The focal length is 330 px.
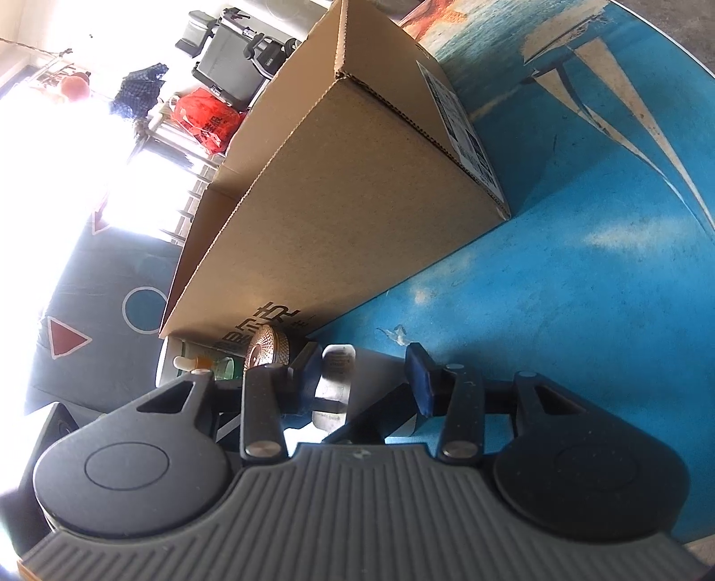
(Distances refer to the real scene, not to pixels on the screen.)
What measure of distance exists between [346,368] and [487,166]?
12.9cm

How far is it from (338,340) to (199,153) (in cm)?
197.7

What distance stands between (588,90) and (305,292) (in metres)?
0.217

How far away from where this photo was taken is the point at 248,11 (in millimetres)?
917

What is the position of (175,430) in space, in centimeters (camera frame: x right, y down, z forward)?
(-3.9, 3.3, 5.7)

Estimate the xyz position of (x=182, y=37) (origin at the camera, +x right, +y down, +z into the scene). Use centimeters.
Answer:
(-102.3, -134.0, 133.7)

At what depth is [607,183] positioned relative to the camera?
121mm

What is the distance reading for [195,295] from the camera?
0.214 metres

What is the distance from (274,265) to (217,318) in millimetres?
98

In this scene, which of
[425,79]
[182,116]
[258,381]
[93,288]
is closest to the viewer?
[258,381]

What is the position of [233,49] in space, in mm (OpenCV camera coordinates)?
(-672, -1156, 1349)

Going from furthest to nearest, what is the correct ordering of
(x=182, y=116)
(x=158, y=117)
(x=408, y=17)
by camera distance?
(x=158, y=117), (x=182, y=116), (x=408, y=17)

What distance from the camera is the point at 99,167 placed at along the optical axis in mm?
1447

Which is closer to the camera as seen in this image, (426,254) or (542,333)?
(542,333)

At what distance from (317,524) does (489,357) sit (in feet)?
0.412

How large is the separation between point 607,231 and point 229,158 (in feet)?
1.282

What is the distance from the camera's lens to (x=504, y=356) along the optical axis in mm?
140

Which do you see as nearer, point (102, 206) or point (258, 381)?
point (258, 381)

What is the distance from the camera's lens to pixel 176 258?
1404 mm

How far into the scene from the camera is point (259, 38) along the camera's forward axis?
121.2 cm

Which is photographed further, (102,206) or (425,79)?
(102,206)

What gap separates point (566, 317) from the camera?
122 millimetres

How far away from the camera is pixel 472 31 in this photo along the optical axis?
25.1 cm
